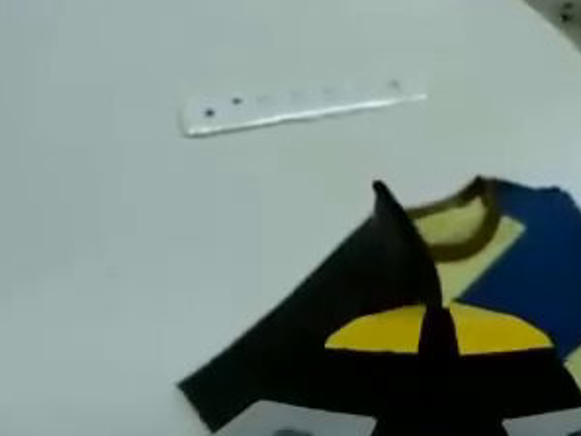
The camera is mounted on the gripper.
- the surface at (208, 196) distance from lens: 0.363 meters
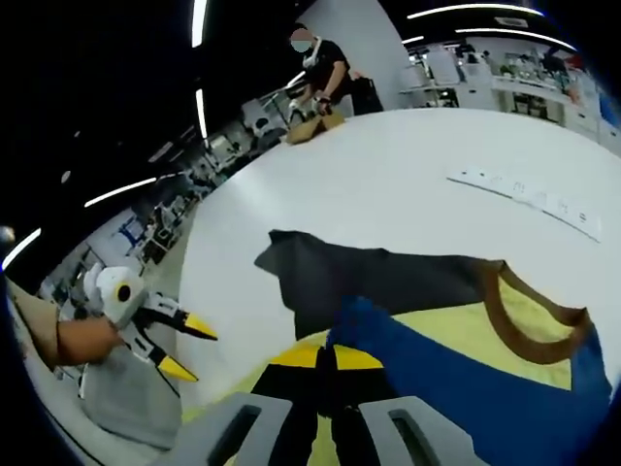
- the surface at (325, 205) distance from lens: 0.396 meters
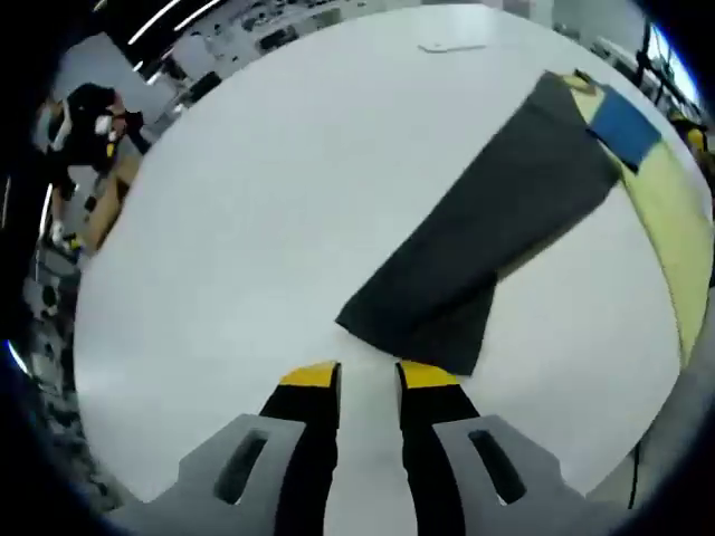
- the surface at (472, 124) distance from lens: 0.204 meters
